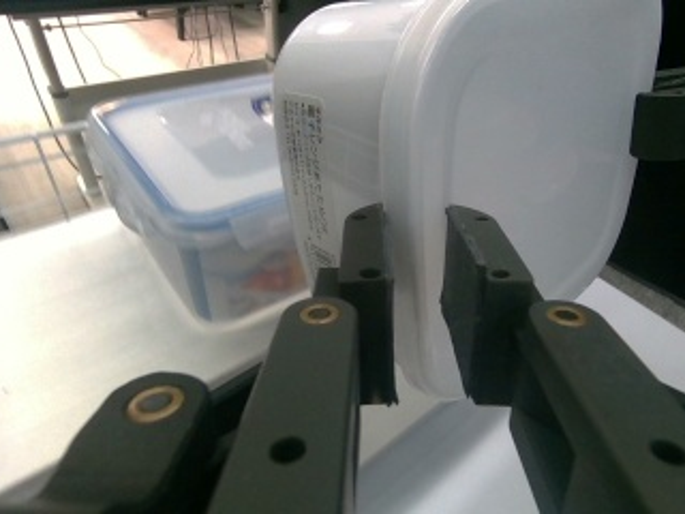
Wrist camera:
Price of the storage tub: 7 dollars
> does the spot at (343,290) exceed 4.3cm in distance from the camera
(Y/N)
Y.
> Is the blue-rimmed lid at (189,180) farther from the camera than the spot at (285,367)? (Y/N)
Y.
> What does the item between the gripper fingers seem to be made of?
It seems to be made of white, slightly translucent plastic.
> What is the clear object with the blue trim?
It is a plastic storage container with a lid.
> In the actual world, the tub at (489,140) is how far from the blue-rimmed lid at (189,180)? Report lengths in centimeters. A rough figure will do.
12cm.
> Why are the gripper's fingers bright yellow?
They aren't yellow; they're dark grey or black.
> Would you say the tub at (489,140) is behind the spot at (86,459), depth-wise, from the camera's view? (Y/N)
Y.
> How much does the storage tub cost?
7 dollars
